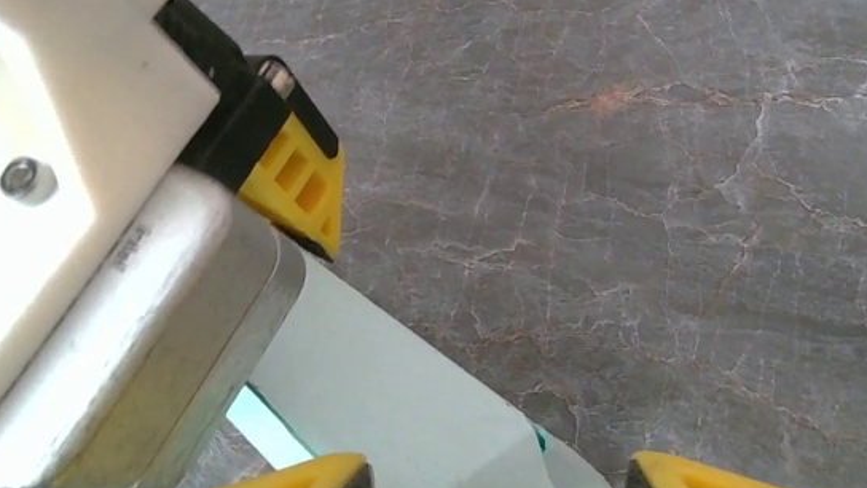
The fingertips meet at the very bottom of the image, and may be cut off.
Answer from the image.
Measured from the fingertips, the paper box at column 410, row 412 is 0.034 m away.
